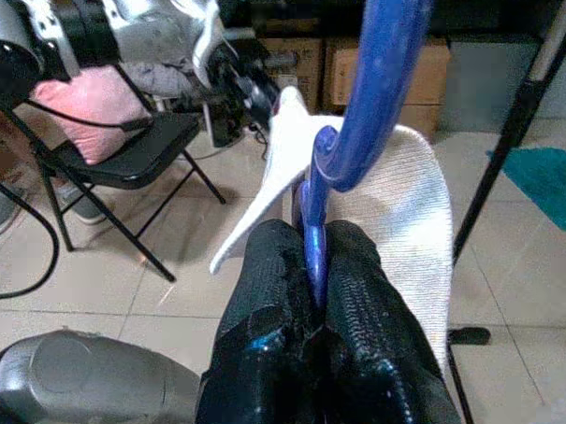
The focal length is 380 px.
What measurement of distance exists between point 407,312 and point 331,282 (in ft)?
0.05

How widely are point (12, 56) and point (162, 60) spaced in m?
0.12

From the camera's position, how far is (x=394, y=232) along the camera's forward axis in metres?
0.12

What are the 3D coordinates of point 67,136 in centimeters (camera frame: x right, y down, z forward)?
(-54.8, -19.2, 94.5)

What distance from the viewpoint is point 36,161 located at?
3.195ft

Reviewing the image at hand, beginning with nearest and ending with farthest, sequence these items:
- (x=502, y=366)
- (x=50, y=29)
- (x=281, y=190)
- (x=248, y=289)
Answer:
1. (x=248, y=289)
2. (x=281, y=190)
3. (x=50, y=29)
4. (x=502, y=366)

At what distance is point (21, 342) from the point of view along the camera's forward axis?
326 mm

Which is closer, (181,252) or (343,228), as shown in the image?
(343,228)

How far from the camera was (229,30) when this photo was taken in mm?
325

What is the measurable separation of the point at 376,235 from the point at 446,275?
2.3 cm

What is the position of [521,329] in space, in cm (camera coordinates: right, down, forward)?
(61.1, 30.1, 95.6)

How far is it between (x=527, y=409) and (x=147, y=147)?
1.11m

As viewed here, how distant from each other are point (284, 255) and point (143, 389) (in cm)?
36.0

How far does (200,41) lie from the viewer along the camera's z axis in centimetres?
33.3

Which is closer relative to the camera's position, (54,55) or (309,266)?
(309,266)

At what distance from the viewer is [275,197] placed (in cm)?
10.6

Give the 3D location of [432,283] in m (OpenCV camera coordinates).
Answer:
(0.045, 0.022, 0.113)

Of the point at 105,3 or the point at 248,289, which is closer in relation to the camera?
the point at 248,289

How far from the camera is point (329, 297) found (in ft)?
0.22

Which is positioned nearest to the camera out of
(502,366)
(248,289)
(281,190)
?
(248,289)

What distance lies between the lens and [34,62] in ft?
1.00

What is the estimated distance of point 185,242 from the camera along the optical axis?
116.2 centimetres

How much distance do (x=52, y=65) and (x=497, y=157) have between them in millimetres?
677
